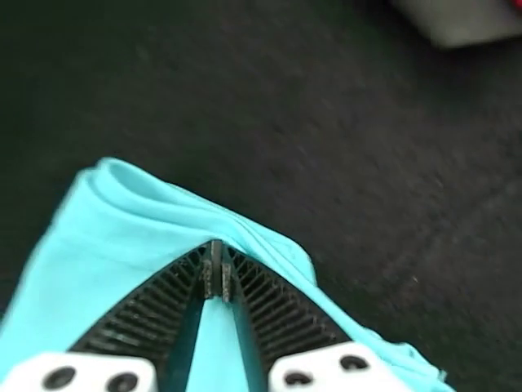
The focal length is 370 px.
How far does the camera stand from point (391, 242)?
12.9 centimetres

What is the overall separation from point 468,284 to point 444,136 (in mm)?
51

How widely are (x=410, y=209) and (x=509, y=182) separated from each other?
0.032 metres

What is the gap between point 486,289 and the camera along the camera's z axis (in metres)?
0.127

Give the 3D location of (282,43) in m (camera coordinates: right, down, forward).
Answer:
(0.011, -0.051, 0.129)

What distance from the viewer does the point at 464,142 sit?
0.408ft

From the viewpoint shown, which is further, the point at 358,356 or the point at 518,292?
the point at 518,292

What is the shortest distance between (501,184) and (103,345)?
12.8 cm

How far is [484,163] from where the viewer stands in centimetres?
12.4

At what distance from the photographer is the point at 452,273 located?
0.419 ft

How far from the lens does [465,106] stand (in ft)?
0.406

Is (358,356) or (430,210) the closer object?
(358,356)

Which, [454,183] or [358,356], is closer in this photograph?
[358,356]

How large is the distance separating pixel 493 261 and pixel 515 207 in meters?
0.019

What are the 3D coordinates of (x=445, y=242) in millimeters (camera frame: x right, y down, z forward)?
(66, 18, 127)

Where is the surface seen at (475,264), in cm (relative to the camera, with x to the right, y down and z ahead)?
(7.6, 2.5, 12.7)

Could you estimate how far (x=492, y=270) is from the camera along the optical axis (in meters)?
0.126

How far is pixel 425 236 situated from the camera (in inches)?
5.04

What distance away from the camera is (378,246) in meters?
0.130

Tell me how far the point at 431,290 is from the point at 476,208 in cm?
3.2

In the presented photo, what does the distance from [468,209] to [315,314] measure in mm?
70
